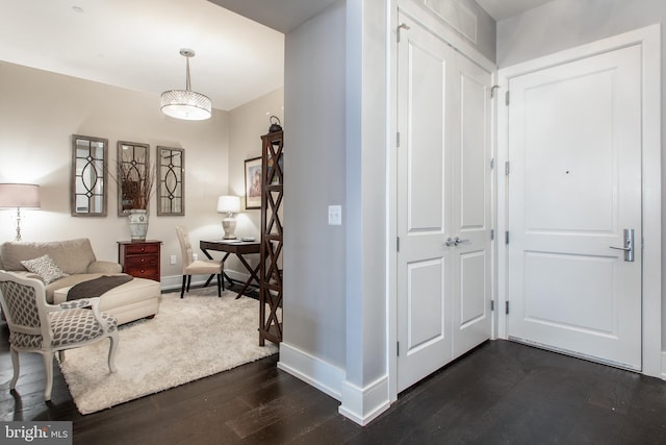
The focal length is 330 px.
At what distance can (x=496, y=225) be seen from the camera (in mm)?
3018

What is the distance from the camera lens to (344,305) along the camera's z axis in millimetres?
2033

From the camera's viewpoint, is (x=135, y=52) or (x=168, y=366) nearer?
(x=168, y=366)

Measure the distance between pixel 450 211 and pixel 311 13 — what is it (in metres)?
1.67

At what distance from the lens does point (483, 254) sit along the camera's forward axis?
2.88 m

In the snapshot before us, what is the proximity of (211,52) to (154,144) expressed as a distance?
2020 millimetres

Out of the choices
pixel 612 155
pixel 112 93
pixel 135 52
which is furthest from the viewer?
pixel 112 93

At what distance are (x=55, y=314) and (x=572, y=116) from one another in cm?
415

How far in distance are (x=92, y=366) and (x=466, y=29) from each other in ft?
12.6

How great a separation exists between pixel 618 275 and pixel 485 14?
237 cm

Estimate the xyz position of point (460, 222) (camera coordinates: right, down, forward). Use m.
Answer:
(0.99, 0.00, 2.58)

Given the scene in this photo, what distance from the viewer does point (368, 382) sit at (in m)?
1.86

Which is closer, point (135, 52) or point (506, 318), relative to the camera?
point (506, 318)

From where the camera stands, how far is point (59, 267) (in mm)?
3758

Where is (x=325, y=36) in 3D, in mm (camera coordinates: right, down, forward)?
(-51, -1209, 2168)

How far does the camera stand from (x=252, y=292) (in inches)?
191

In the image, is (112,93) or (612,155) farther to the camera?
(112,93)

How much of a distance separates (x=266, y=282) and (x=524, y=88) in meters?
2.80

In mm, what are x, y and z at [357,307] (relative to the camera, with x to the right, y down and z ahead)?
(138, 481, 1872)

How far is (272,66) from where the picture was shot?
4035mm

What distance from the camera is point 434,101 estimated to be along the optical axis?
91.8 inches

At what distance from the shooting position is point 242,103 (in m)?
5.39

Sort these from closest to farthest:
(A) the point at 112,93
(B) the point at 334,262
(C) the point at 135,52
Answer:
(B) the point at 334,262 < (C) the point at 135,52 < (A) the point at 112,93
